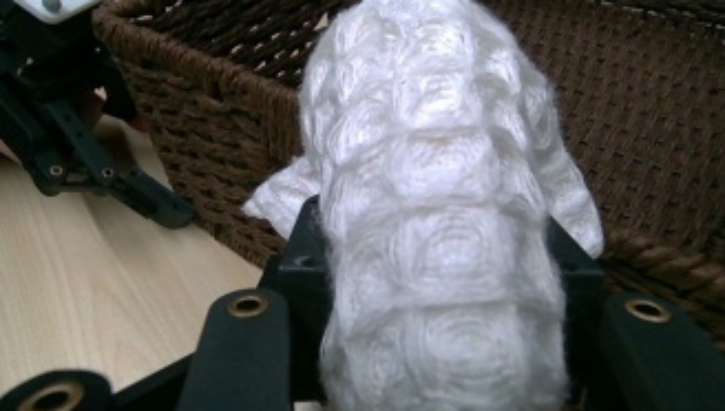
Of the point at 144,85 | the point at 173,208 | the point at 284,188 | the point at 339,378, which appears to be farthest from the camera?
the point at 173,208

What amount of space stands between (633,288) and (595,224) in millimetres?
18

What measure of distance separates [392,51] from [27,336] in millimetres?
245

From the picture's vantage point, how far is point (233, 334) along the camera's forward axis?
64 millimetres

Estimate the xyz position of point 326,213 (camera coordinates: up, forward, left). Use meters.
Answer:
(-0.001, 0.075, 0.006)

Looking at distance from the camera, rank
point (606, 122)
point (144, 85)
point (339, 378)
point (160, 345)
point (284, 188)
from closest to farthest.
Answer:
point (339, 378)
point (284, 188)
point (144, 85)
point (160, 345)
point (606, 122)

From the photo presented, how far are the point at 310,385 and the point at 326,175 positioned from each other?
34mm

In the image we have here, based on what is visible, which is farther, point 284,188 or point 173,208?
point 173,208

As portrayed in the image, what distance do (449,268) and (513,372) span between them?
0.01 metres

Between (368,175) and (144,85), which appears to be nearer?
(368,175)

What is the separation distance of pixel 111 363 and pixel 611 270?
0.710 feet

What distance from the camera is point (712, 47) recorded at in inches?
14.64

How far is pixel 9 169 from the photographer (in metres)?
0.31

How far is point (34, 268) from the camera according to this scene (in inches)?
10.26

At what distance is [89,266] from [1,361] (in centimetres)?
5.6

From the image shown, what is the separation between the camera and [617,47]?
1.236ft

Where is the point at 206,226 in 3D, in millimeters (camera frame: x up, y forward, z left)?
(-11, 261, 84)

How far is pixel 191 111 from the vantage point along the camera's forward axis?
0.622 ft

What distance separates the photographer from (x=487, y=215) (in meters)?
0.06

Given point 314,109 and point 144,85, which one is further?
point 144,85

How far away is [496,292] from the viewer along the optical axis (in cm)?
5.9

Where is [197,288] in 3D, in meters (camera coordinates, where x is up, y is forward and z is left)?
(-0.042, 0.248, 0.084)

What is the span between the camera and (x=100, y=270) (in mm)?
258
